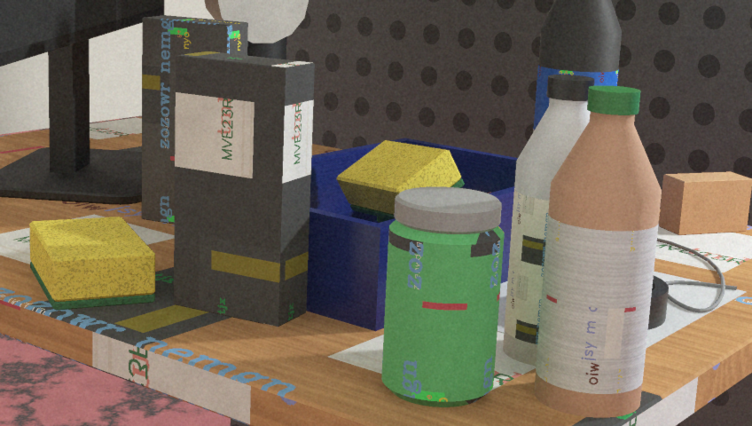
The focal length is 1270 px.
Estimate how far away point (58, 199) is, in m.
1.224
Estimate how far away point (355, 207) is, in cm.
108.9
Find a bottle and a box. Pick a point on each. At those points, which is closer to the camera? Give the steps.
Bottle: pixel (599, 265), depth: about 73.5 cm
Box: pixel (705, 202), depth: about 120.8 cm
Comparison: 73.5 < 120.8
Closer to the camera: bottle
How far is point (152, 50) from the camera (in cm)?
113.1
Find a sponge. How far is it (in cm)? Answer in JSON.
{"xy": [395, 175], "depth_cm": 103.3}
